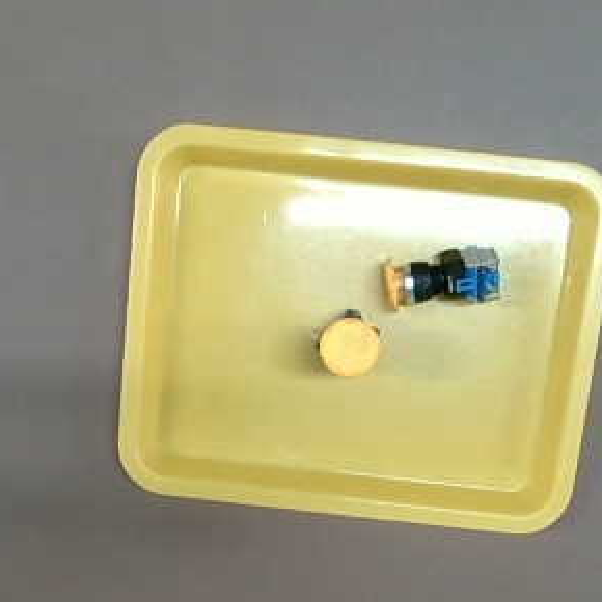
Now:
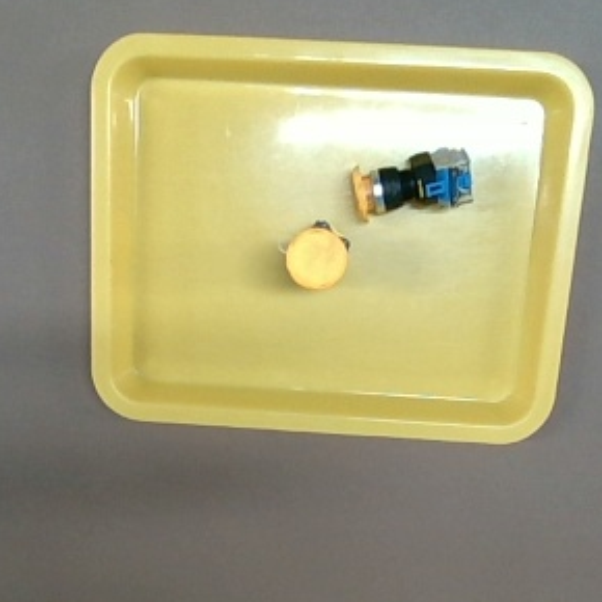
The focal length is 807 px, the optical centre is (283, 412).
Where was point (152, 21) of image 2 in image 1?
[199, 113]
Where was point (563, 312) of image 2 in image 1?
[583, 408]
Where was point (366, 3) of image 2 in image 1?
[404, 107]
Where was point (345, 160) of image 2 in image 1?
[377, 252]
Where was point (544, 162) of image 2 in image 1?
[568, 265]
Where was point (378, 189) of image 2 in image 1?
[409, 282]
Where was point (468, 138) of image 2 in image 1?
[496, 237]
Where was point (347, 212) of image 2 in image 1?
[376, 301]
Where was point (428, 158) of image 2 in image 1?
[458, 255]
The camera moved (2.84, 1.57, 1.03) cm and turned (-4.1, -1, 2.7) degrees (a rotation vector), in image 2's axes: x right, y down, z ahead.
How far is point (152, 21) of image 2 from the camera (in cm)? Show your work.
Match in image 1: (199, 113)
Lens distortion: small
Without the rotation = (199, 113) rotated by (4.1, 1, -2.7) degrees = (195, 50)
Parallax in x = 195 − 152 = 43 px
Pixels from centre = 195 − 283 = -88 px
Depth = (focal length × move right − pixels from centre × move ahead) / parallax = (807 × 2.84 − (-88) × 1.03) / 43 = (2291.88 − (-90.64)) / 43 = 2382.52 / 43 = 55.4 cm
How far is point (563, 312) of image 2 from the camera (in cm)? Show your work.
Match in image 1: (583, 408)
Lens distortion: small
Without the rotation = (583, 408) rotated by (4.1, 1, -2.7) degrees = (598, 335)
Parallax in x = 598 − 563 = 35 px
Pixels from centre = 598 − 283 = 315 px
Depth = (focal length × move right − pixels from centre × move ahead) / parallax = (807 × 2.84 − 315 × 1.03) / 35 = (2291.88 − 324.45) / 35 = 1967.43 / 35 = 56.2 cm
